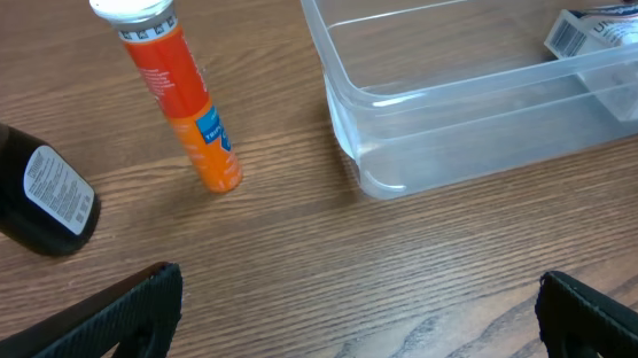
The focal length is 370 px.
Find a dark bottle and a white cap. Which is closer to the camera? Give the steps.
Dark bottle: pixel (44, 202), depth ~ 20.3 cm
White cap: pixel (129, 0), depth ~ 15.7 cm
Compare the depths: 15.7 < 20.3
Answer: white cap
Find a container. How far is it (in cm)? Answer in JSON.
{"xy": [454, 90], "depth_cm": 16.8}
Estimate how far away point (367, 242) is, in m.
0.23
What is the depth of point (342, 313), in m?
0.21
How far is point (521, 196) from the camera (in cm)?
25.2
